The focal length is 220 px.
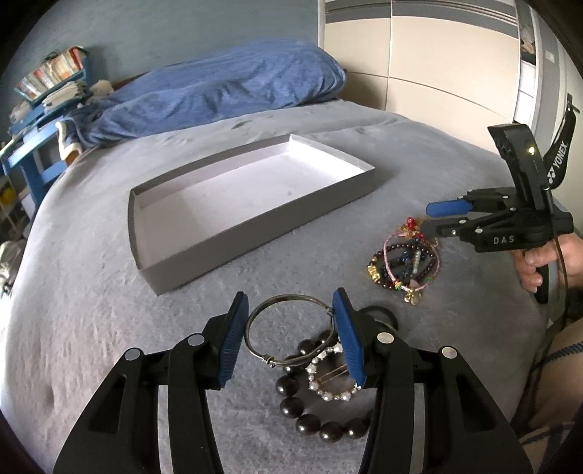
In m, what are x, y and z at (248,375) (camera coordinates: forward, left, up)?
(0.129, 0.029, -0.089)

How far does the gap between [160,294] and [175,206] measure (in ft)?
0.489

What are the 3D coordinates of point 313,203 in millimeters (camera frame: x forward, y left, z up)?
(229, -23, 38)

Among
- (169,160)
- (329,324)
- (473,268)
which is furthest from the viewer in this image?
(169,160)

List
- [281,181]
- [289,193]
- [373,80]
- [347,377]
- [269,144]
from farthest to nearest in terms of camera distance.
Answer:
1. [373,80]
2. [269,144]
3. [281,181]
4. [289,193]
5. [347,377]

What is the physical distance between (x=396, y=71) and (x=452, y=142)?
1019 mm

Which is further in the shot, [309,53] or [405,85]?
[405,85]

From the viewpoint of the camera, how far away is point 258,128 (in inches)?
22.16

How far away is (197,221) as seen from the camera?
25.3 cm

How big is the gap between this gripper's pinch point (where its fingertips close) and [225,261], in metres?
0.093

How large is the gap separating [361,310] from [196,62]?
1321 mm

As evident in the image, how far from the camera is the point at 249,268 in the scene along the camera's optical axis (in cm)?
19.8

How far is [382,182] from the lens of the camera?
31.6cm

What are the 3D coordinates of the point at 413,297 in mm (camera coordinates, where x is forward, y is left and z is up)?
(165, -102, -48)

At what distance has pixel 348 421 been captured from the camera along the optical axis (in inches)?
3.93

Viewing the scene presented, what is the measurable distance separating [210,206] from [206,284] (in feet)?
0.411

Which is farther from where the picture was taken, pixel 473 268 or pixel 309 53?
pixel 309 53

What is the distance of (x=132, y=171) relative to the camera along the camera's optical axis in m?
0.408

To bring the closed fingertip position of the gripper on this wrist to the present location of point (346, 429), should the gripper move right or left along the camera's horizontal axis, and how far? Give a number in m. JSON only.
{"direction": "right", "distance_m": 0.032}

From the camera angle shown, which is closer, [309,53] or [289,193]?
[289,193]

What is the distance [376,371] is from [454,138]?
0.815 m

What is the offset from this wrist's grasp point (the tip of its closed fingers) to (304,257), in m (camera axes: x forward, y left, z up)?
(0.077, -0.012, 0.019)

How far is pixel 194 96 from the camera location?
0.736 metres

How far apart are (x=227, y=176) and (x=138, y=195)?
14.5cm

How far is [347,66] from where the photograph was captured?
1.400 metres

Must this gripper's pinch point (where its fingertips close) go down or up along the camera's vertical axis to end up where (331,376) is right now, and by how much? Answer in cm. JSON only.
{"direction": "down", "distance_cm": 5.4}

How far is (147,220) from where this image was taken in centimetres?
25.6
